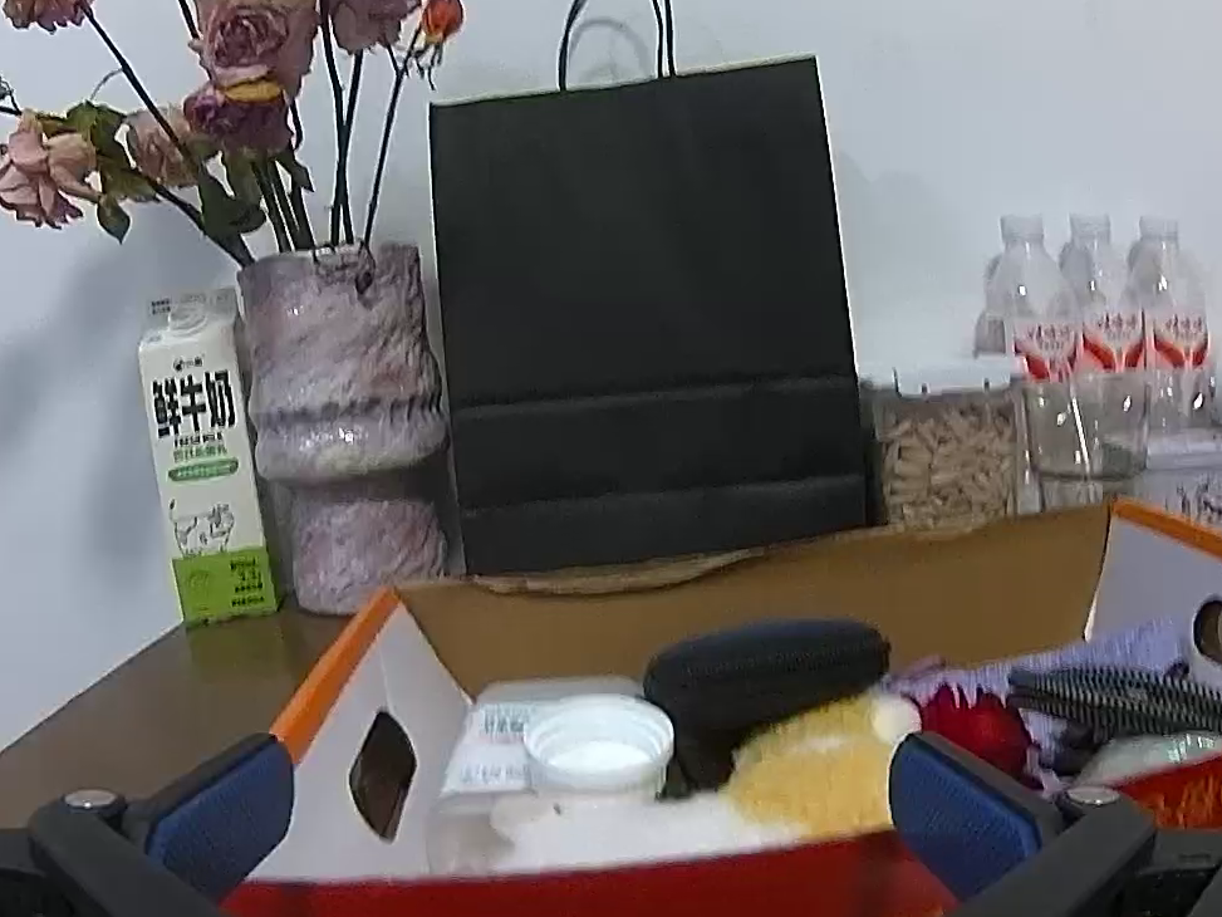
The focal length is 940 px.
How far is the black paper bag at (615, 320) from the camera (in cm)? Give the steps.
Actual size ≈ 25.3 cm
Opposite edges: (446, 341), (844, 294)
Size in the image = √((844 − 446)² + (341 − 294)²) = 401 px
Depth = focal length × actual size / size in the image = 940 × 25.3 / 401 = 59.3 cm
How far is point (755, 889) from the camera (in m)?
0.16
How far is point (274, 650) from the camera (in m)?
0.57
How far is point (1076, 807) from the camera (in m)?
0.10
